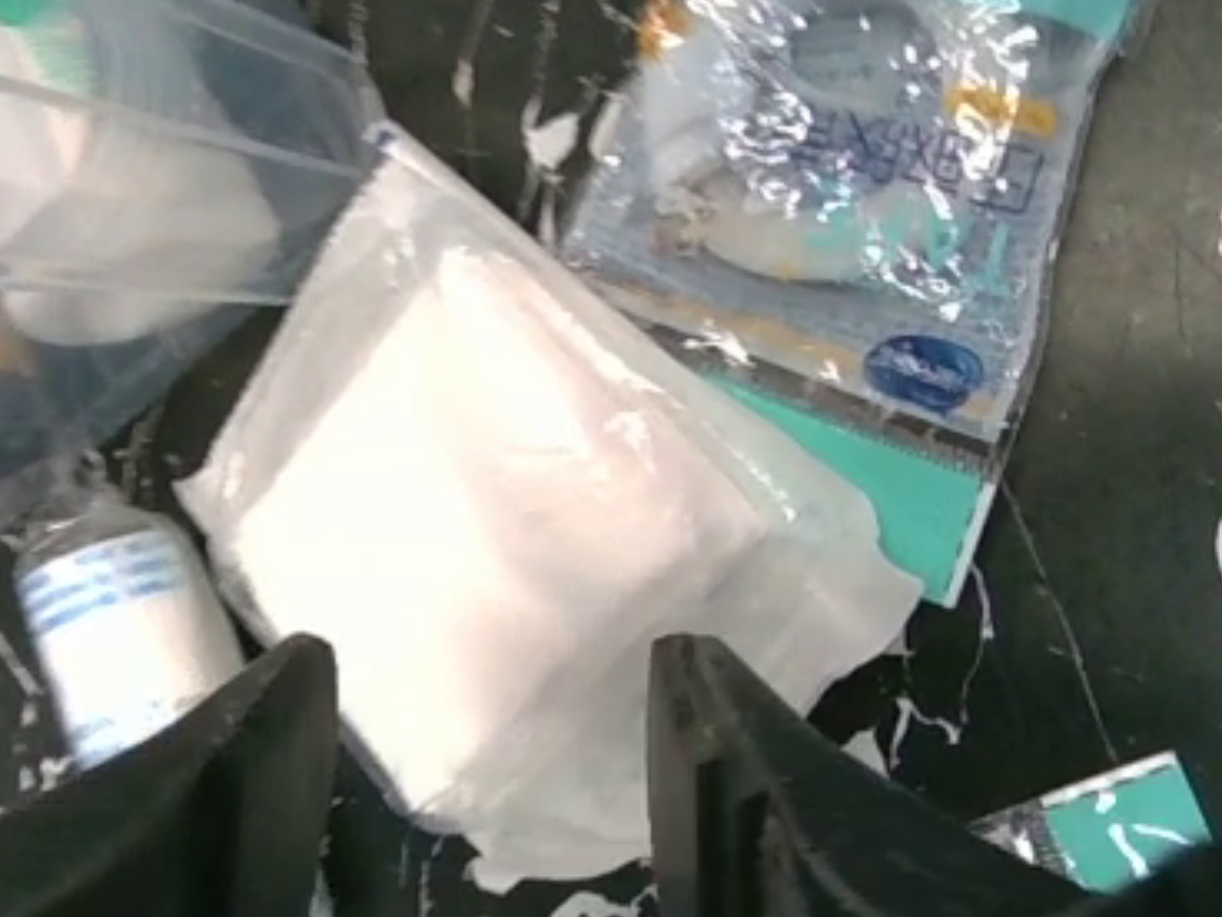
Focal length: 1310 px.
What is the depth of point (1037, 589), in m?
0.187
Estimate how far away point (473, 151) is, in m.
0.220
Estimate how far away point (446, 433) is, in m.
0.207
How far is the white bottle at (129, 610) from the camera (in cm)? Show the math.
True size ≈ 3.2 cm
Endpoints: (34, 644), (206, 583)
Size in pixels = √((206 − 34)² + (644 − 583)²) = 182 px
Depth = focal length × true size / size in pixels = 1310 × 3.2 / 182 = 23.0 cm
